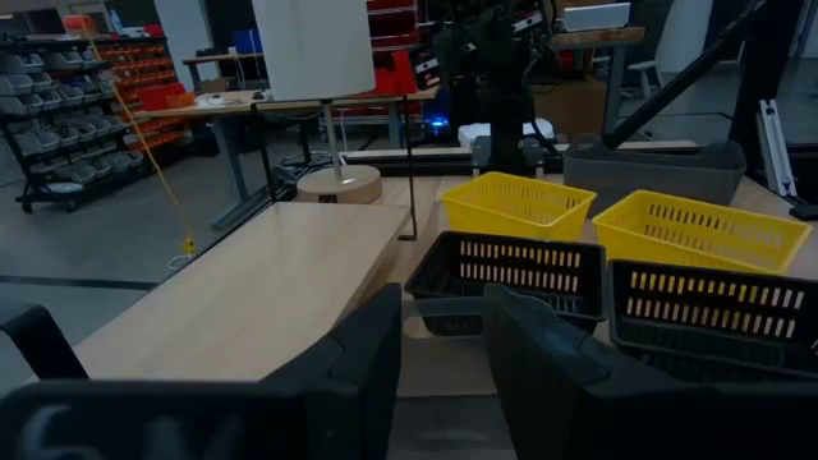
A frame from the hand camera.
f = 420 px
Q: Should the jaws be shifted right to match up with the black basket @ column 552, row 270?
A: yes
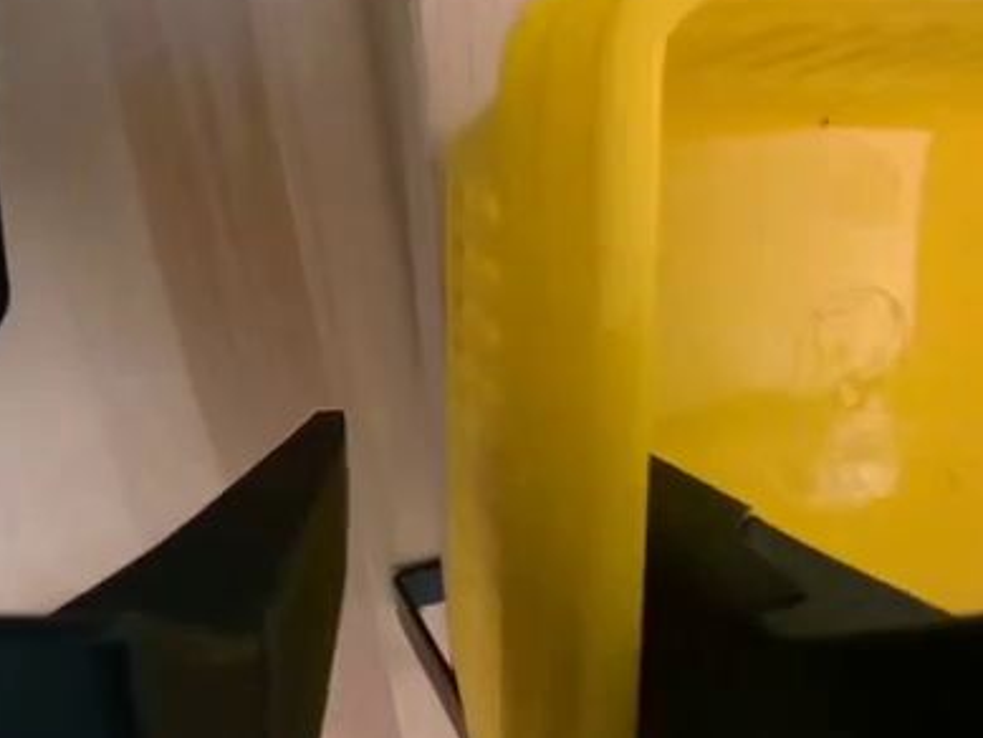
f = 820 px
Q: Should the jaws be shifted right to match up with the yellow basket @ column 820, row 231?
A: yes
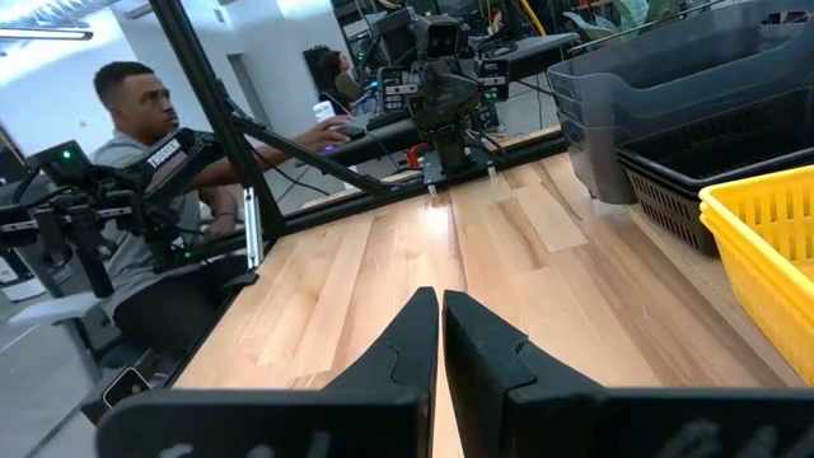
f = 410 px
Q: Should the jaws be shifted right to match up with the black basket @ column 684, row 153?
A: yes
